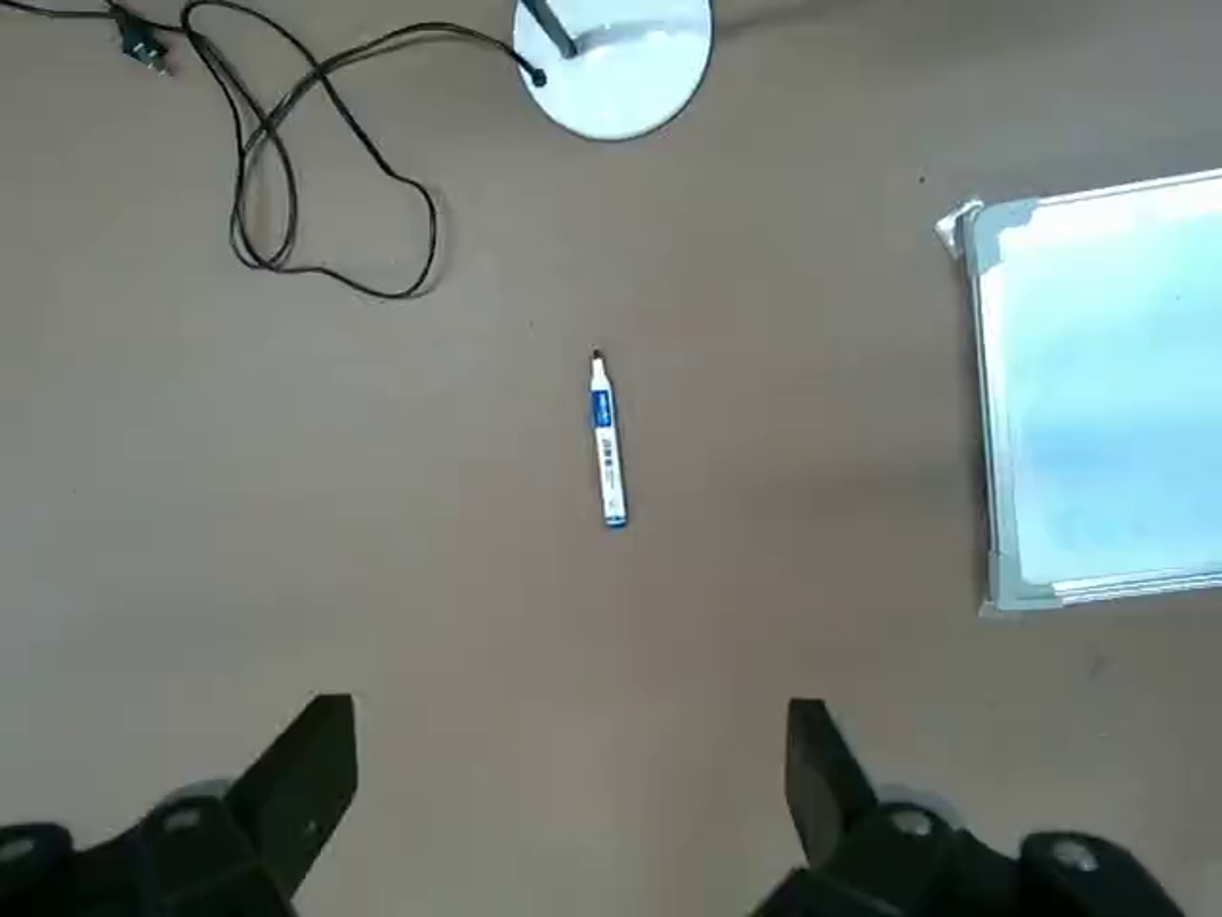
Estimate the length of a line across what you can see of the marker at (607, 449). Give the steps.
Real span ≈ 13.6 cm
Edge pixels: (597, 350), (615, 526)
Span in pixels = √((615 - 597)² + (526 - 350)²) = 177 px
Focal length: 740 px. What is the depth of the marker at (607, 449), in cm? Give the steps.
Depth = focal length × real span / span in pixels = 740 × 13.6 / 177 = 56.9 cm
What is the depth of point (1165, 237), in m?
0.51
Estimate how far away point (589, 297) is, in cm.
55.7
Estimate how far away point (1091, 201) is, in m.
0.50
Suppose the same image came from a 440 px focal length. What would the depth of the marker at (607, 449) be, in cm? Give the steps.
Depth = focal length × real span / span in pixels = 440 × 13.6 / 177 = 33.8 cm
